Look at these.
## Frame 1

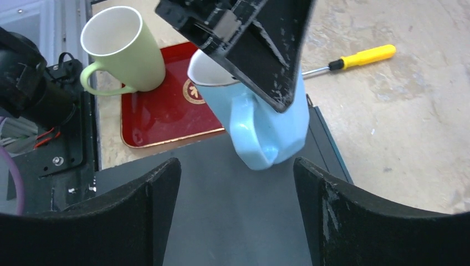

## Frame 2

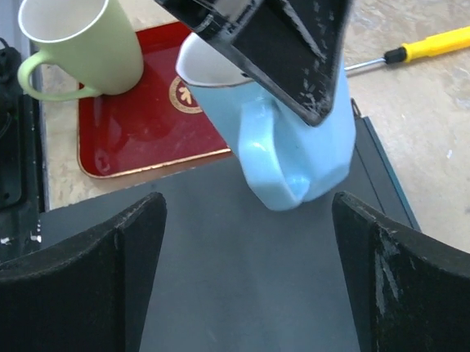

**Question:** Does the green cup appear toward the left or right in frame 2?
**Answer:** Left.

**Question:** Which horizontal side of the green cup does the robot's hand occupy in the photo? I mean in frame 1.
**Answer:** Right.

